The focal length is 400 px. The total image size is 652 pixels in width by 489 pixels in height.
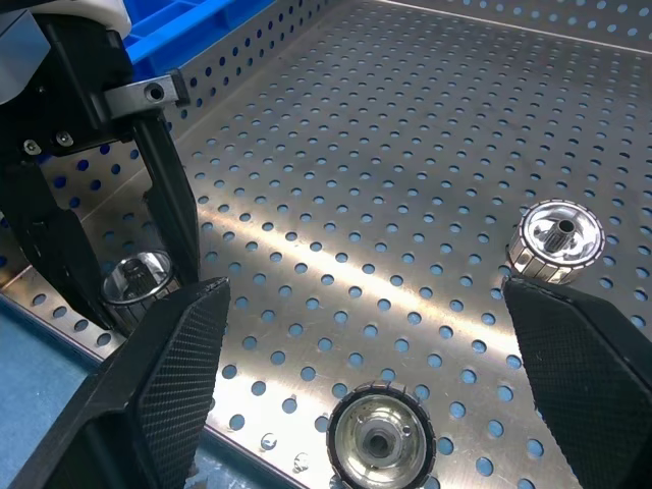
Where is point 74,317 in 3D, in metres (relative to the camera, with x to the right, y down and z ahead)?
(-0.119, 0.036, 0.193)

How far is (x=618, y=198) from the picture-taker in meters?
0.24

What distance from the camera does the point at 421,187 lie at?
25.3cm

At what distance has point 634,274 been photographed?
214 mm

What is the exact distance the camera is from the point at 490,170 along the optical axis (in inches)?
10.30

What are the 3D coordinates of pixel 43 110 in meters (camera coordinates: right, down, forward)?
(-0.091, -0.044, 0.130)

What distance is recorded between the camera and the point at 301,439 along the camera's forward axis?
16.7 centimetres

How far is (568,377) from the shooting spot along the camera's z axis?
0.08 m

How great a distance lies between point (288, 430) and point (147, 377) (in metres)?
0.12

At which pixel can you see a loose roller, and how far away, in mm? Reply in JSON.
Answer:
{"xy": [379, 441], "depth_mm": 140}

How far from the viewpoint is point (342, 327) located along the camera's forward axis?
7.81 inches

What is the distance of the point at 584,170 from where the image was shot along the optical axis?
0.26 meters

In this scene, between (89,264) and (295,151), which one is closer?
(89,264)

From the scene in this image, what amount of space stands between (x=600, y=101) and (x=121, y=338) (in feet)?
1.19

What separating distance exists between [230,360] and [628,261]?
0.22m

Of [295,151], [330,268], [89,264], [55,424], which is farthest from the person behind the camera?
[295,151]

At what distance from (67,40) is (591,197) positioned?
0.28 m

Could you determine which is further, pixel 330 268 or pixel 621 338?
pixel 330 268
